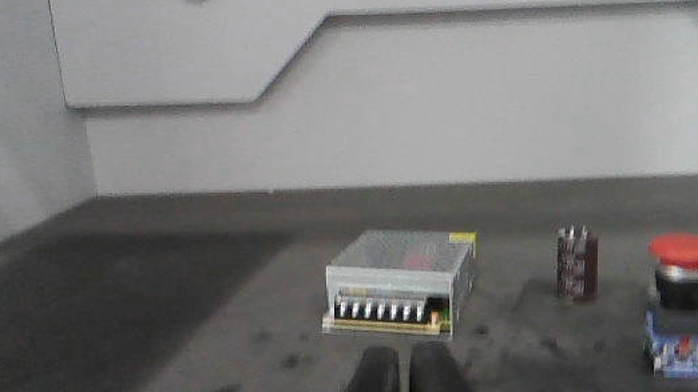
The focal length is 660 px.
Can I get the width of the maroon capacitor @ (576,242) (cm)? About 2.9 cm.
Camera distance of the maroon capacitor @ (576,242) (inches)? About 19.7 in.
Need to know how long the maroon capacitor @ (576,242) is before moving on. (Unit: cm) About 5.7 cm.
